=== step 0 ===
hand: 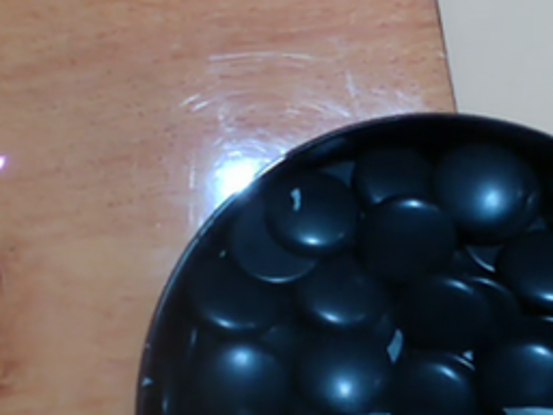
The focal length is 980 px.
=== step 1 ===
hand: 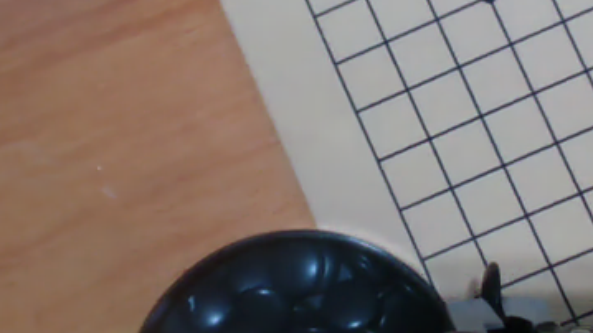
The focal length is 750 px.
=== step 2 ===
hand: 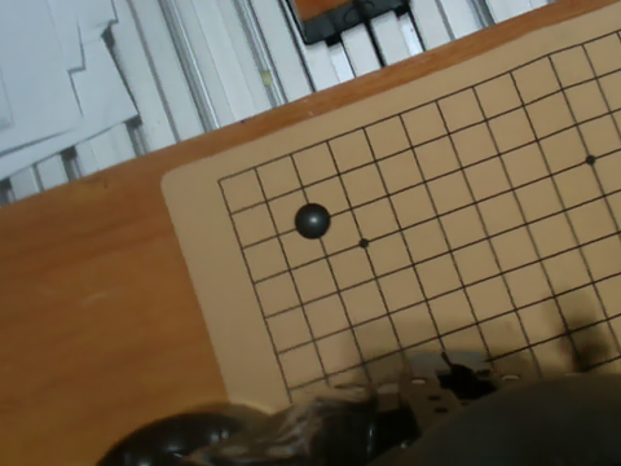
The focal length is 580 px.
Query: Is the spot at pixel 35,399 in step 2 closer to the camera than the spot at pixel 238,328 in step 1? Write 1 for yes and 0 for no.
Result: 0
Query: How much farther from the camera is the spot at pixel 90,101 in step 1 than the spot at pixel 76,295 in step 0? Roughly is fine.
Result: 8 cm
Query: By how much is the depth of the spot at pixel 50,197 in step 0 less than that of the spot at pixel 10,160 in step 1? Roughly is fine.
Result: 8 cm
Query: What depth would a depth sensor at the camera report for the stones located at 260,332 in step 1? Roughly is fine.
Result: 28 cm
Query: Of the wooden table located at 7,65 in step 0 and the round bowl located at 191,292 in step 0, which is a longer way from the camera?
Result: the wooden table
